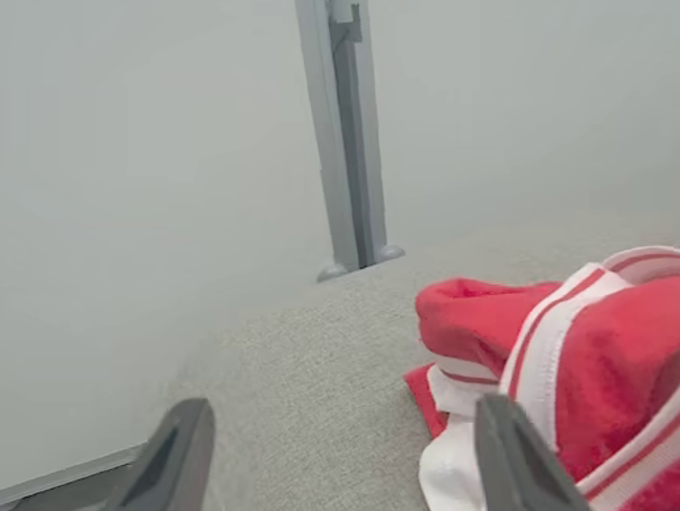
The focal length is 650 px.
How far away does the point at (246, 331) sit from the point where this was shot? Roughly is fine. 43 centimetres
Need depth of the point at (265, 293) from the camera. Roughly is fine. 76 centimetres
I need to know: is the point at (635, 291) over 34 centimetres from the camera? No
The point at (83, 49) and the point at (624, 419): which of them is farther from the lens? The point at (83, 49)
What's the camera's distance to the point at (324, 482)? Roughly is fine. 28 centimetres
